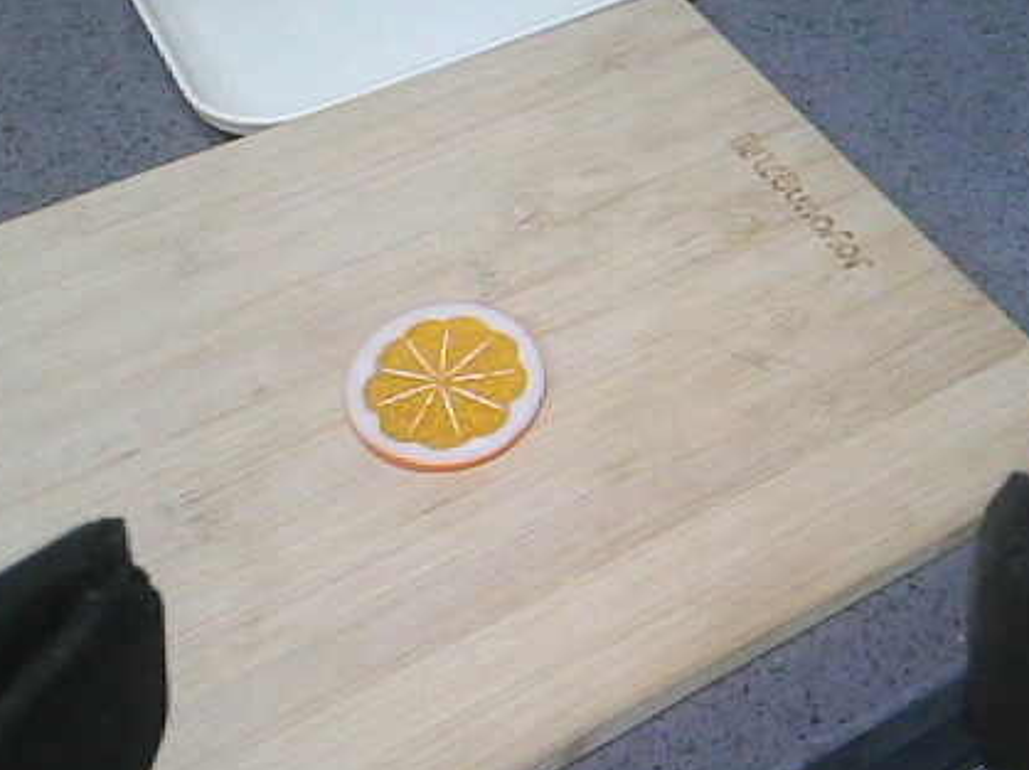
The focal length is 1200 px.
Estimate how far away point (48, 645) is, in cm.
8.5
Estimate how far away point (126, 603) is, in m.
0.094
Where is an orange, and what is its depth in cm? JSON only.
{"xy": [449, 377], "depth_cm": 34.8}
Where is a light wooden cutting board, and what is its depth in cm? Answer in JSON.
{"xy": [793, 407], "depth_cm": 34.4}
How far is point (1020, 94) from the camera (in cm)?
43.8
